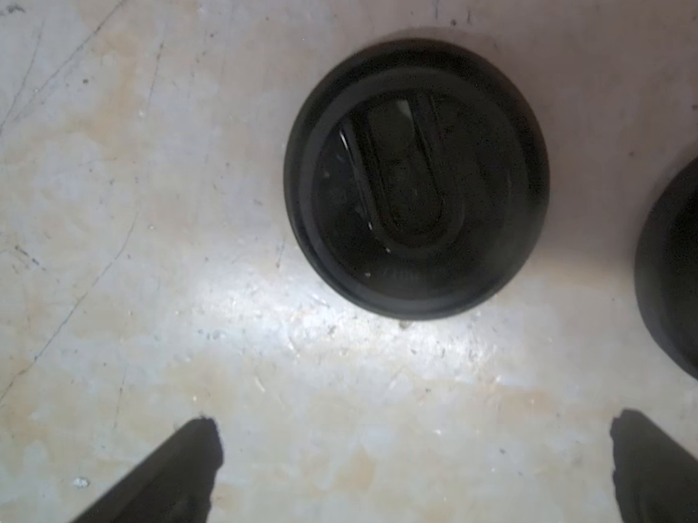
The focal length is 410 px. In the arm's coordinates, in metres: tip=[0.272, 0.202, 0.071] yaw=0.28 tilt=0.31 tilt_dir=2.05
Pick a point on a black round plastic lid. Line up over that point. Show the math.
Black round plastic lid: at (417, 165)
Where the gripper would land: (423, 332)
Error right in the picture: about -0.003 m
Error up in the picture: about 0.060 m
Picture right, in the arm's axes = (cos(yaw), sin(yaw)) = (cos(0.28), sin(0.28)) = (0.961, 0.276)
Picture up, in the arm's axes = (-sin(yaw), cos(yaw)) = (-0.276, 0.961)
Move = error right * picture right + error up * picture up = -0.003 * (0.961, 0.276) + 0.060 * (-0.276, 0.961) = (-0.019, 0.057) m
Target = tip + move = (0.272, 0.202) + (-0.019, 0.057) = (0.253, 0.259) m
Length of the move = sqrt((-0.019)^2 + 0.057^2) = 0.060 m
Lined up before the move (within 0.02 m)? 0.060 >= 0.02, so no
